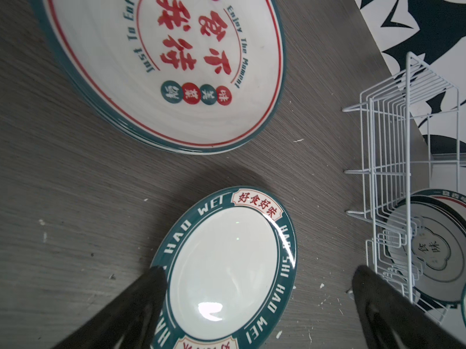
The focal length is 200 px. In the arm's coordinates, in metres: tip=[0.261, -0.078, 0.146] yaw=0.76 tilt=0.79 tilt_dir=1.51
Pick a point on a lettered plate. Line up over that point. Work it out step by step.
Lettered plate: pixel (177, 68)
Spot straight below the gripper: (187, 231)
Offset right in the image ≈ -0.013 m
Offset up in the image ≈ 0.134 m
Image right, in the arm's axes = (cos(yaw), sin(yaw)) = (cos(0.76), sin(0.76)) = (0.725, 0.689)
Image up, in the arm's axes = (-sin(yaw), cos(yaw)) = (-0.689, 0.725)
Move = offset right × image right + offset up × image up = -0.013 × (0.725, 0.689) + 0.134 × (-0.689, 0.725) = (-0.102, 0.088) m
Goal = tip + move = (0.261, -0.078) + (-0.102, 0.088) = (0.159, 0.010) m
Length of the move = √((-0.102)² + 0.088²) = 0.135 m
Lined up before moving (within 0.02 m)? 0.135 ≥ 0.02, so no
